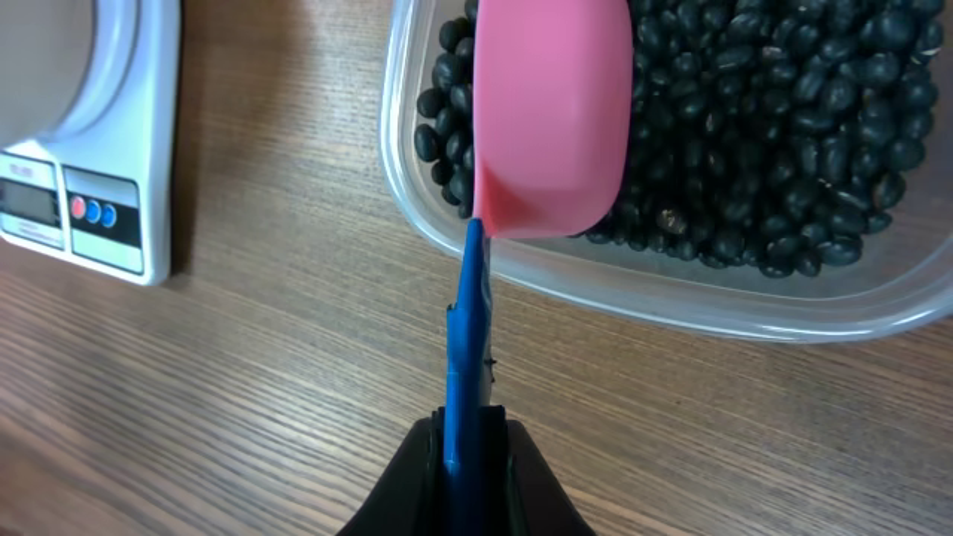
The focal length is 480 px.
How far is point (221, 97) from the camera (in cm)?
26.5
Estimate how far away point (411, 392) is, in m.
0.240
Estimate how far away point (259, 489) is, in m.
0.284
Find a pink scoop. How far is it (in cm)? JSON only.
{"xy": [554, 43], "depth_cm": 10.3}
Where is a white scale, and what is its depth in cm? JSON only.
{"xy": [84, 176], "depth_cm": 27.8}
